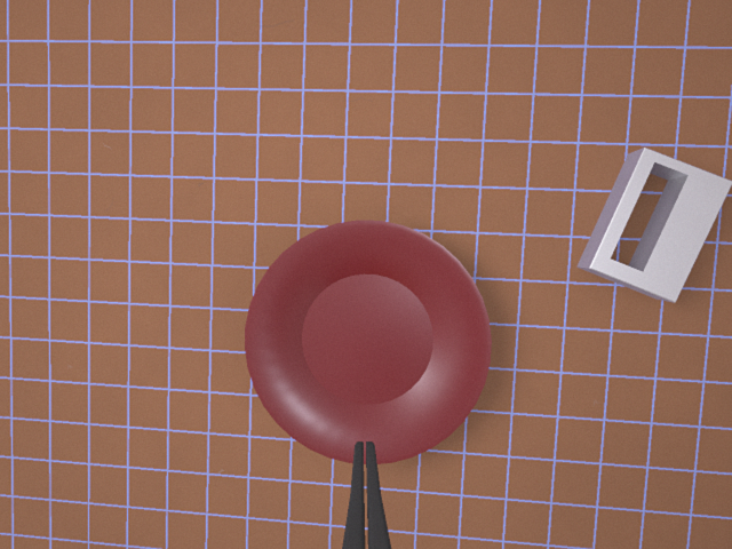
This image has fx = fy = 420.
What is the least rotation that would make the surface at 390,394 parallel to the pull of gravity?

89 deg

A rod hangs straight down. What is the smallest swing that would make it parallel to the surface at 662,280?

90 deg

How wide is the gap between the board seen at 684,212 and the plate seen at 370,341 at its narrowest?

6.0 cm

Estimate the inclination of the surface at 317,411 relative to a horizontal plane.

22 deg

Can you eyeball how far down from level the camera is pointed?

85 deg

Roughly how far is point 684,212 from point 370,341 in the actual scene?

18.8 cm

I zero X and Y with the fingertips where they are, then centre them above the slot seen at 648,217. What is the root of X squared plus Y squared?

16.7 cm

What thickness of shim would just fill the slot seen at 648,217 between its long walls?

1.9 cm

